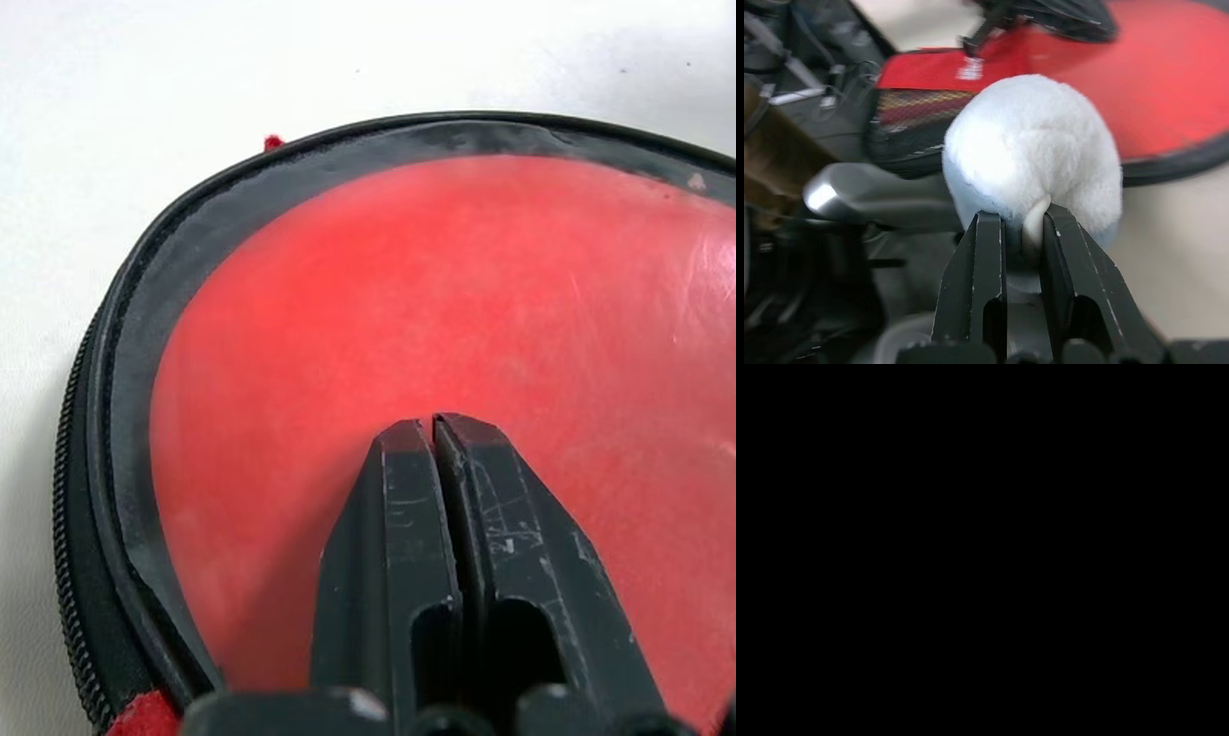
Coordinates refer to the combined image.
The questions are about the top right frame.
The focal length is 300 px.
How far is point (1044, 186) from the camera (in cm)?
8.5
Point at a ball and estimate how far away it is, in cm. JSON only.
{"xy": [1031, 151], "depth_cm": 8.5}
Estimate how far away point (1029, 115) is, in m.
0.089
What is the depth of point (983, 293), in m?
0.061
